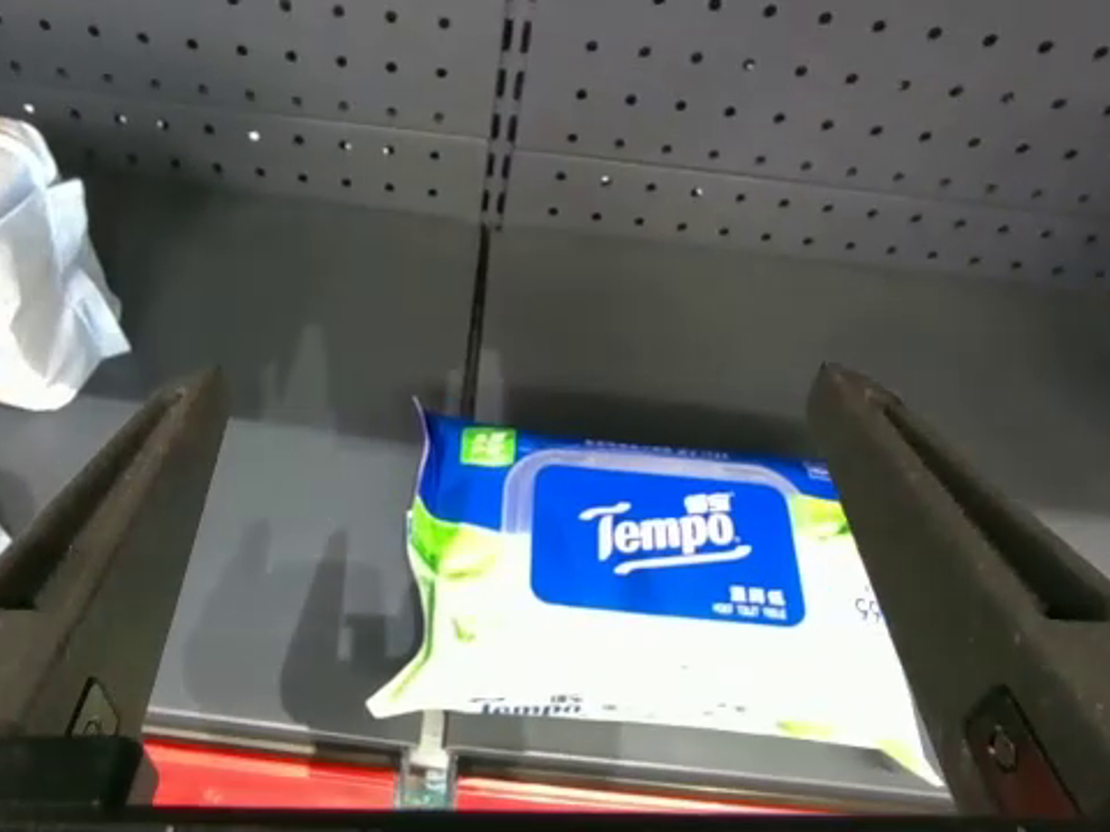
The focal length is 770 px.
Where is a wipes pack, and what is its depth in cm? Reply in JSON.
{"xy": [667, 576], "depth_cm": 27.2}
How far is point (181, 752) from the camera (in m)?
0.278
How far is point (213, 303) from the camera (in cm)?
39.6
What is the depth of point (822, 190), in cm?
42.1
